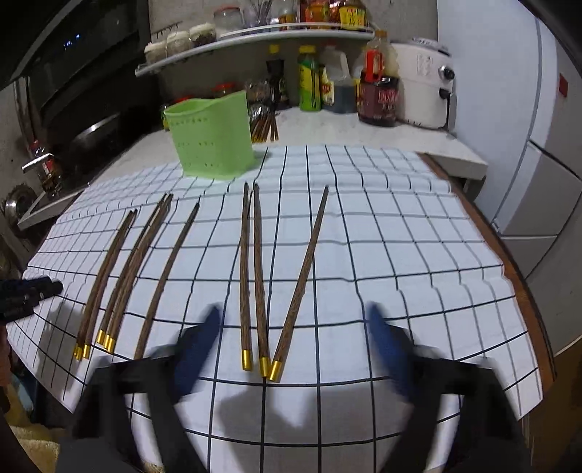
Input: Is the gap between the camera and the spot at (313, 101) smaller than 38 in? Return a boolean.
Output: True
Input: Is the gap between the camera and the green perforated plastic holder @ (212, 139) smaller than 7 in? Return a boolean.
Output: False
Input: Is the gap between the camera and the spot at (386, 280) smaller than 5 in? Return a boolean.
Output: False
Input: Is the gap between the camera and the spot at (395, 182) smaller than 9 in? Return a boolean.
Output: False
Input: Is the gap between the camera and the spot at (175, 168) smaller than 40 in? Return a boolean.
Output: True
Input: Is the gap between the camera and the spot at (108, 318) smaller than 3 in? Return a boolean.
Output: False
